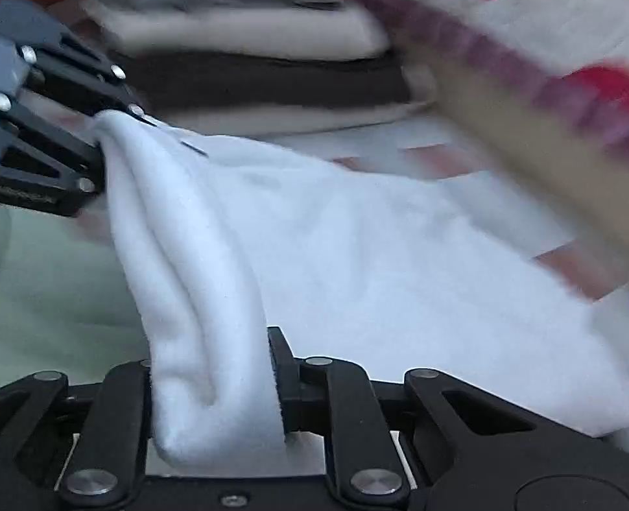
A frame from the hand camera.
direct distance the surface at (541, 179)–the surface at (541, 128) ... 5.5 cm
camera range to the surface at (296, 25) ... 45.5 cm
more distant: the surface at (541, 179) or the surface at (236, 0) ... the surface at (541, 179)
closest between the surface at (358, 15) and the surface at (605, 203) ... the surface at (605, 203)
the surface at (314, 25) depth value ... 46.4 cm
3D distance between the surface at (605, 203) and the surface at (314, 25) ... 34.5 cm
est. distance the surface at (236, 0) to the surface at (358, 15) ... 14.8 cm
range to the surface at (541, 128) ... 46.8 cm
